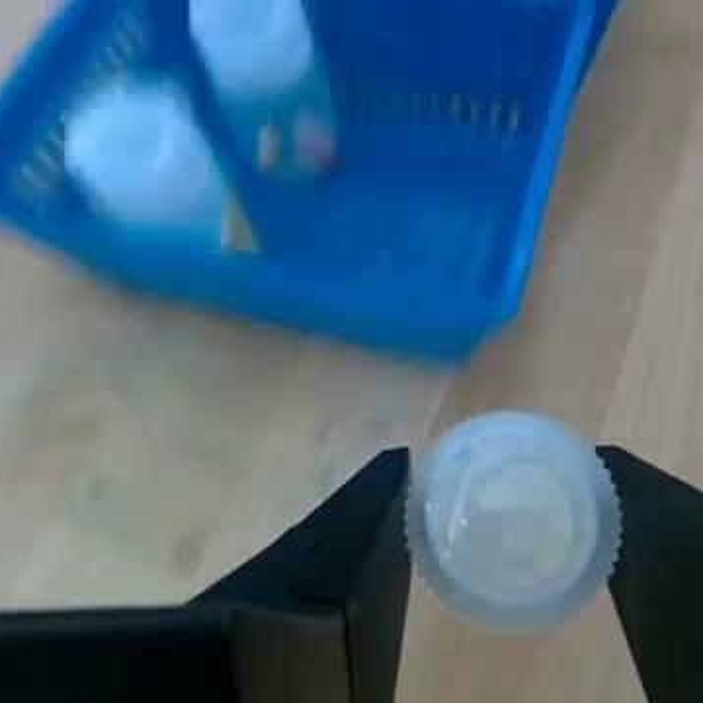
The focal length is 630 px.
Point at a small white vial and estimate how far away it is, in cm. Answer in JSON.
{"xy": [512, 522], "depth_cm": 8.5}
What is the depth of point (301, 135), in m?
0.20
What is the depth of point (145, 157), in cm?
15.7
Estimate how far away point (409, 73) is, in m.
0.21
